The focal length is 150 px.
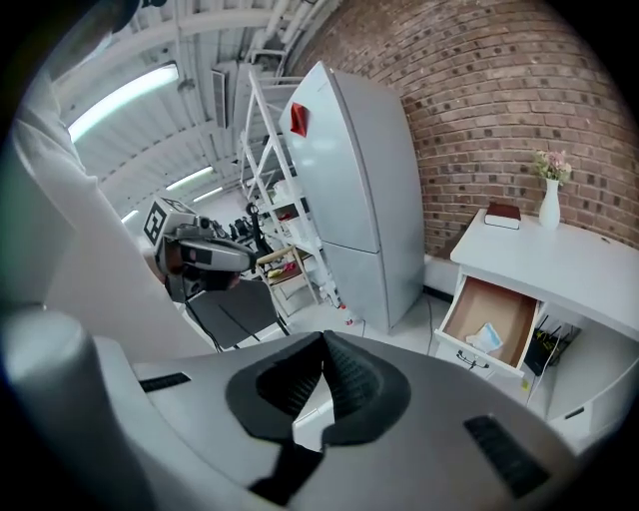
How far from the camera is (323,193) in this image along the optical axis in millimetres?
876

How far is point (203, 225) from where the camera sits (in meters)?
0.23

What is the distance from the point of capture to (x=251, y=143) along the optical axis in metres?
1.76

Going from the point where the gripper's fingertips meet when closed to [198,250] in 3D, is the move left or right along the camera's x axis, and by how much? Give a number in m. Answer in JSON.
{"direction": "left", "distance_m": 0.170}

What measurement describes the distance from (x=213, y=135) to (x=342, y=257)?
4225mm

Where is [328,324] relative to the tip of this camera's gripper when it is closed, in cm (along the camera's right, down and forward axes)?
(9.3, 62.4, 126.2)

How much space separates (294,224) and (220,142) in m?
3.89

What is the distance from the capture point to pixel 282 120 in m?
0.81

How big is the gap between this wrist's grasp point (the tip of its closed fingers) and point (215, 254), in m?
0.17

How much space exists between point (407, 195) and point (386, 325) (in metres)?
0.92

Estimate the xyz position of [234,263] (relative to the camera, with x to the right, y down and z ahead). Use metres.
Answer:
(-0.121, 0.013, 0.195)

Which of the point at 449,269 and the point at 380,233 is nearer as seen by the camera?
the point at 380,233

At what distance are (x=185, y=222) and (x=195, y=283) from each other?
0.11 metres

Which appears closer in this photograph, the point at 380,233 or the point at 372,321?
the point at 380,233

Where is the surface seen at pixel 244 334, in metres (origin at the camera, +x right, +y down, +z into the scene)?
(-0.491, 0.521, 0.849)

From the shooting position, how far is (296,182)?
42.17 inches

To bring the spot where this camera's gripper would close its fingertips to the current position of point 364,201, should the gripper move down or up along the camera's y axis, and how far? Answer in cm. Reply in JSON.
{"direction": "up", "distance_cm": 29.7}

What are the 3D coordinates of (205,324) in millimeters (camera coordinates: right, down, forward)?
(-649, 399, 686)

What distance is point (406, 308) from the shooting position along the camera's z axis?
3.791 ft

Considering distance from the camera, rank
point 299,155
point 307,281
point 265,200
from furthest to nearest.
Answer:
point 265,200 → point 307,281 → point 299,155

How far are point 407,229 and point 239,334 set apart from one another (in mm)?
1273

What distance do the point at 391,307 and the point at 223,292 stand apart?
106.8cm

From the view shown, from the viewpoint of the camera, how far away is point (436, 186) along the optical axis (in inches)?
33.38

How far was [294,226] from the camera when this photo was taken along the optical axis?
1.53 meters

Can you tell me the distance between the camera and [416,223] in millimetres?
938

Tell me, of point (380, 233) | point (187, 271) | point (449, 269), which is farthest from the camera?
point (449, 269)

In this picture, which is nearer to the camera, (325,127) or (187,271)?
(187,271)
